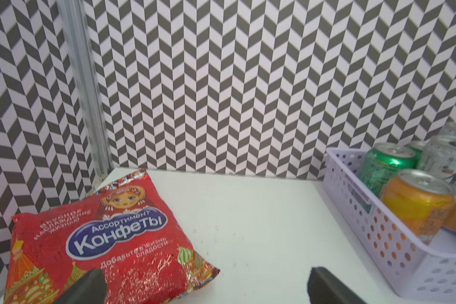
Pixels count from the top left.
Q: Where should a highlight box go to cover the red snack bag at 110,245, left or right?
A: left
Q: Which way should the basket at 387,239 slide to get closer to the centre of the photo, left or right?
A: left
